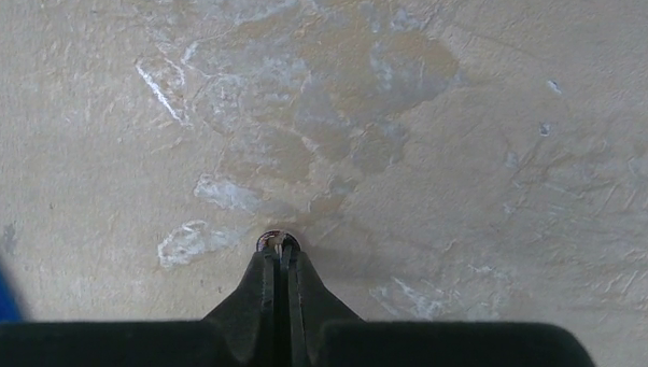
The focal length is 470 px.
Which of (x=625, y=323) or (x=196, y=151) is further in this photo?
(x=625, y=323)

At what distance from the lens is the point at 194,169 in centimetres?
14.9

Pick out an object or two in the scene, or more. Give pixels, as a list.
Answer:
- key [277, 241]

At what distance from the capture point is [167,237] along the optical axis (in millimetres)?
155

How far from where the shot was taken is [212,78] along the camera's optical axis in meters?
0.142

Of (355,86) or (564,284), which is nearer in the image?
(355,86)

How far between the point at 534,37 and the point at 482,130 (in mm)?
32

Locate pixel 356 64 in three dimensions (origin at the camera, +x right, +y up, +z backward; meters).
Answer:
(0.010, 0.037, -0.143)

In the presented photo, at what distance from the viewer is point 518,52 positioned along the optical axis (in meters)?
0.145

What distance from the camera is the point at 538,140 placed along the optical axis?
15.3 centimetres

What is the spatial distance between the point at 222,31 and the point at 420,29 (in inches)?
2.36

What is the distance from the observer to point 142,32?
0.137 m

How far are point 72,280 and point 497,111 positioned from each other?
0.153 metres

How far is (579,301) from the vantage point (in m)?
0.169

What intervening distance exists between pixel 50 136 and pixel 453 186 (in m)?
0.132

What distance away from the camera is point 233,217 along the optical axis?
154 millimetres

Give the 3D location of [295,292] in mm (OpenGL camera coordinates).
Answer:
(-6, -23, -100)
